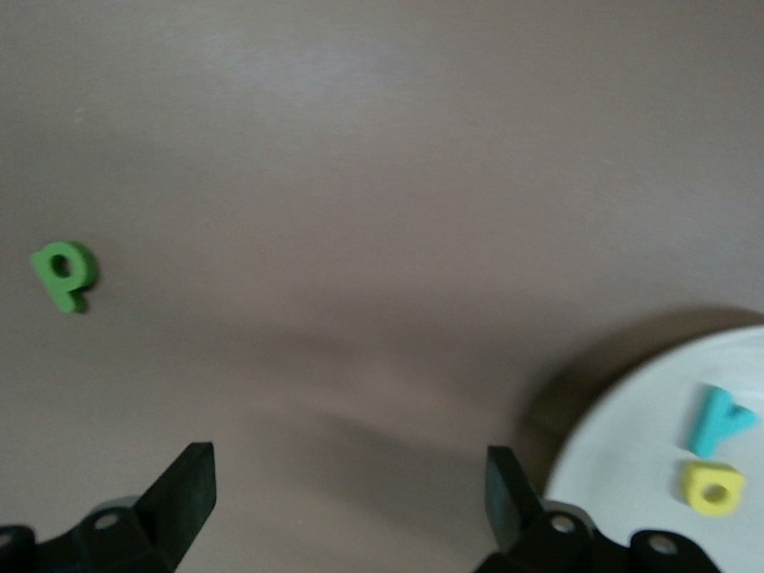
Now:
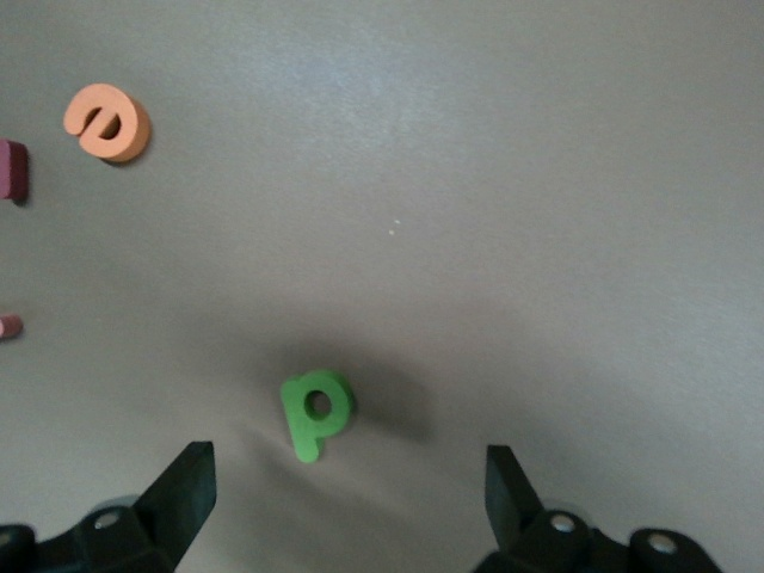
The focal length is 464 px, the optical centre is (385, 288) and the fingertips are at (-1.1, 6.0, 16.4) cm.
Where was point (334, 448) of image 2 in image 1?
[97, 302]
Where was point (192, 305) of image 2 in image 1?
out of view
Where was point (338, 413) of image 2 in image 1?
[79, 268]
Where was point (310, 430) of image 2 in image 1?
[61, 286]
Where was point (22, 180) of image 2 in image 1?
out of view
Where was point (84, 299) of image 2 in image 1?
out of view
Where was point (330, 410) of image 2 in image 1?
[72, 267]
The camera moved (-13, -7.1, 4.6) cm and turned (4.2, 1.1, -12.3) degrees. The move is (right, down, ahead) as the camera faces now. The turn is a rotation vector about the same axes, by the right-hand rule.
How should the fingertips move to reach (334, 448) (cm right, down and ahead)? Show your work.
In image 1: (97, 302)
Lens distortion: small
With the camera's turn undone = (97, 302) rotated by (-4.2, -1.1, 12.3) degrees = (85, 273)
Shift in x = 85 − 334 = -249 px
Pixels from centre = 85 − 385 = -300 px
Depth = (focal length × move right − pixels from centre × move ahead) ÷ shift = (464 × (-13) − (-300) × 4.6) ÷ (-249) = (-6032 − (-1380)) ÷ (-249) = -4652 ÷ (-249) = 18.7 cm
Right of the camera = (x − centre x) × depth ÷ focal length = (334 − 385) × 18.7 ÷ 464 = -2.1 cm
Down from the camera = (y − centre y) × depth ÷ focal length = (448 − 288) × 18.7 ÷ 464 = 6.4 cm
Offset = (right, down, depth) − fingertips = (-2.1, 6.4, 18.7) − (-1.1, 6.0, 16.4) = (-1.0, 0.4, 2.3) cm
Between the fingers? no
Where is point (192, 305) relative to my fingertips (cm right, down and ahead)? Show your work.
In image 1: out of view, so can't triangulate
Depth by eye ≈ 17.8 cm
Right of the camera = (x − centre x) × depth ÷ focal length = (192 − 385) × 17.8 ÷ 464 = -7.4 cm
Down from the camera = (y − centre y) × depth ÷ focal length = (305 − 288) × 17.8 ÷ 464 = 0.7 cm
Offset = (right, down, depth) − fingertips = (-7.4, 0.7, 17.8) − (-1.1, 6.0, 16.4) = (-6.3, -5.3, 1.4) cm
Between the fingers? no
